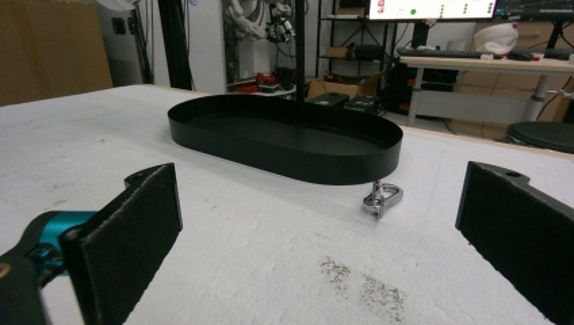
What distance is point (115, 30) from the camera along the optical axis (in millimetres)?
1948

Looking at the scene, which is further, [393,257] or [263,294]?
[393,257]

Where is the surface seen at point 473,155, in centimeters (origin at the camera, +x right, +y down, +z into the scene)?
(20.9, -0.8, 32.8)

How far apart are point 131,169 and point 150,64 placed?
4.394 feet

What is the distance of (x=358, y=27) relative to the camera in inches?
122.57

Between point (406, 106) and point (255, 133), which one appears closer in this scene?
point (255, 133)

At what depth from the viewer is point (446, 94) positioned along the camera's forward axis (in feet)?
5.32

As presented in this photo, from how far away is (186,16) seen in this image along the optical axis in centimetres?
155.3

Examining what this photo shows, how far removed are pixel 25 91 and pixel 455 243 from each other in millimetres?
2092

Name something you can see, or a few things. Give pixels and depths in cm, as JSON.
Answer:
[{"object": "small metal clasp", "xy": [379, 199], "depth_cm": 22.8}, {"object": "thin black post", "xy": [298, 56], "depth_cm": 37.2}]

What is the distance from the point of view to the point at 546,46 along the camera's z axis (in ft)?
5.33

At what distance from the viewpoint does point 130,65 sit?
2.00 meters

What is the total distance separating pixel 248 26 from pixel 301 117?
8.445 ft

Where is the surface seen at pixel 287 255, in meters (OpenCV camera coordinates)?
(0.001, 0.058, 0.184)

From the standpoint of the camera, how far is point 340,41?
323.6 centimetres

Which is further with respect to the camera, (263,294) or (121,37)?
(121,37)

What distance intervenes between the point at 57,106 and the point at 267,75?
2.62 meters

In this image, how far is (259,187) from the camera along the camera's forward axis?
260 mm
